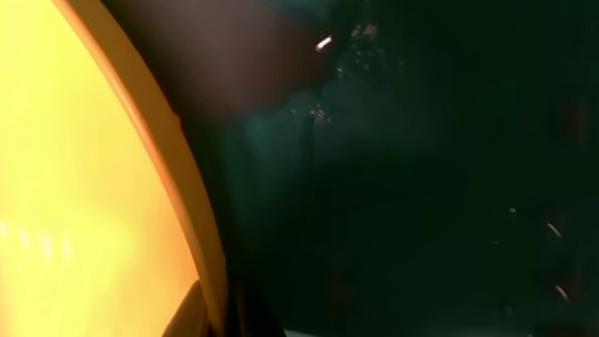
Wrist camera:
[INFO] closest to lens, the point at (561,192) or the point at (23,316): The point at (561,192).
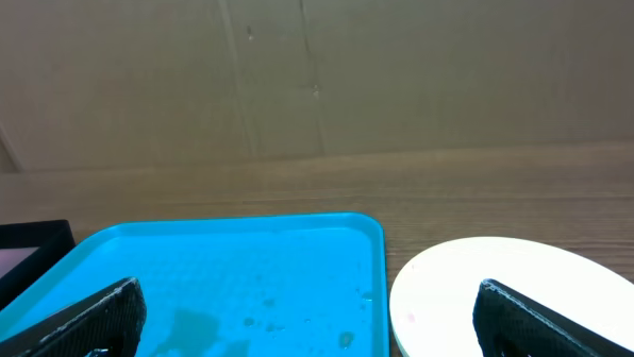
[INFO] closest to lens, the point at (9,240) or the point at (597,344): The point at (597,344).
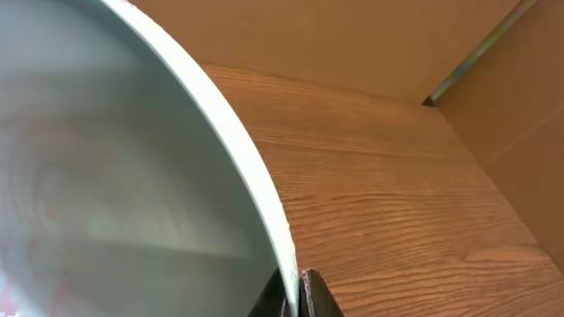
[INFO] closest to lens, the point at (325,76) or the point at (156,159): The point at (156,159).
